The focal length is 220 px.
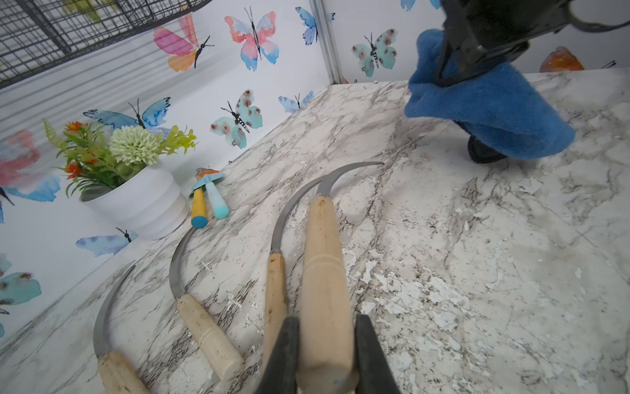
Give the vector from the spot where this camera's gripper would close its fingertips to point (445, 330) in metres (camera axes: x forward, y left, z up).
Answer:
(0.090, -0.107, -0.051)

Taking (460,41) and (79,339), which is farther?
(79,339)

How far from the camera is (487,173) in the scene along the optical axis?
281 mm

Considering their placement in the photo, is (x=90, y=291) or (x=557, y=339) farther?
(x=90, y=291)

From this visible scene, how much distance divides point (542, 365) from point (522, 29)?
22.3 cm

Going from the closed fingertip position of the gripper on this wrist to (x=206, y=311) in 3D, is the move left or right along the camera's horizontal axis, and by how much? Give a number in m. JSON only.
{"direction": "left", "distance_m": 0.138}

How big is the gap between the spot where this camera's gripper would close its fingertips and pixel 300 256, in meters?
0.193

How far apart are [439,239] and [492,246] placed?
0.151ft

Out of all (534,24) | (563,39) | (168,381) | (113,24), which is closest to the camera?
(534,24)

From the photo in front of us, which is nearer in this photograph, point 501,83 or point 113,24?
point 501,83

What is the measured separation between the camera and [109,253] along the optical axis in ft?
1.496

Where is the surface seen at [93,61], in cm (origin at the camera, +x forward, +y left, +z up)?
(38.1, 38.8, 22.4)

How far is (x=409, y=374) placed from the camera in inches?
6.84

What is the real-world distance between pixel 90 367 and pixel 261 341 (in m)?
0.234

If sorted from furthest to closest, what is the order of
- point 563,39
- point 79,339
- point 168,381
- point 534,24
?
point 563,39, point 79,339, point 168,381, point 534,24

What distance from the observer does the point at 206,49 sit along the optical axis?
491 mm

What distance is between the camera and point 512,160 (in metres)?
0.283

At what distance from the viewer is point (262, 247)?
12.49 inches

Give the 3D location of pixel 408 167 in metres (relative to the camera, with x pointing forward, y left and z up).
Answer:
(0.334, -0.136, 0.047)

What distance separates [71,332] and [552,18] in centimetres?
62.8

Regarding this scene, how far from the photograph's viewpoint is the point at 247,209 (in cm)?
39.0

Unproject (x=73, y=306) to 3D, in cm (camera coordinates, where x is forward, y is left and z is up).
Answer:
(36.3, 40.4, -16.2)

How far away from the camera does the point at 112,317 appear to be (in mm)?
317

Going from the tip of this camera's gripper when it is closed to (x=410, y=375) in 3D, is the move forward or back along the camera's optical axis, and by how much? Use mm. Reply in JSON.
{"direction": "forward", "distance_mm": 78}

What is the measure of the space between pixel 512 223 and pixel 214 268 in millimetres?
369

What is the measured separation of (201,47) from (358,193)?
46.3 centimetres

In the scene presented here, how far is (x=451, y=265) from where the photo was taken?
219 mm
